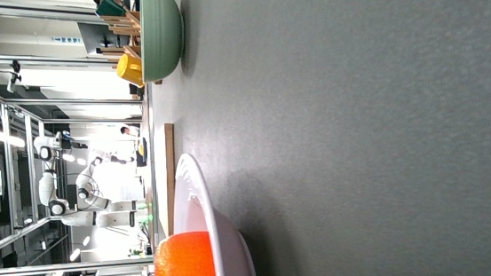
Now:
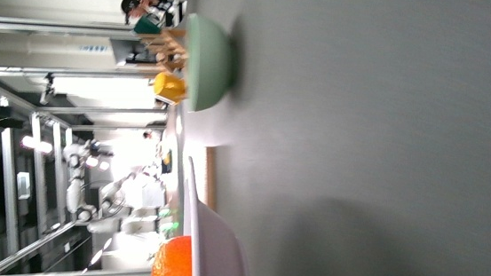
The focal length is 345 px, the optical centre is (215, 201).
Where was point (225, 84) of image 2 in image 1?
[175, 55]
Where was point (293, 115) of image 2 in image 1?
[221, 68]
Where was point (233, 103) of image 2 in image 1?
[183, 74]
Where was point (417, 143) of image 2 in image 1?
[297, 59]
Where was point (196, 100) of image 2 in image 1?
[145, 70]
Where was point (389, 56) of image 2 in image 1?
out of view
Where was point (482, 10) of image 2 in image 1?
out of view
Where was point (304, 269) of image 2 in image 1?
[232, 217]
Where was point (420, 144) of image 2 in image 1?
[299, 59]
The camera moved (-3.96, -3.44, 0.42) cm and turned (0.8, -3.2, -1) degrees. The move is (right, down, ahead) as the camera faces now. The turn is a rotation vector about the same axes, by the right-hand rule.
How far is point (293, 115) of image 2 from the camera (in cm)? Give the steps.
Match in image 1: (221, 68)
Lens distortion: small
With the camera's turn undone = (221, 68) rotated by (-0.8, 3.2, 1) degrees = (243, 73)
Parallax in x = 243 - 293 = -50 px
Pixels from centre = 243 - 215 = 28 px
Depth = (focal length * move right - pixels from centre * move ahead) / parallax = (345 * (-3.96) - 28 * 0.42) / (-50) = (-1366.2 - 11.76) / (-50) = -1377.96 / (-50) = 27.6 cm
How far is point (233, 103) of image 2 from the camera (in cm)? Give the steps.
Match in image 1: (183, 74)
Lens distortion: small
With the camera's turn undone = (183, 74) rotated by (-0.8, 3.2, 1) degrees = (205, 79)
Parallax in x = 205 - 233 = -28 px
Pixels from centre = 205 - 215 = -10 px
Depth = (focal length * move right - pixels from centre * move ahead) / parallax = (345 * (-3.96) - (-10) * 0.42) / (-28) = (-1366.2 - (-4.2)) / (-28) = -1362 / (-28) = 48.6 cm
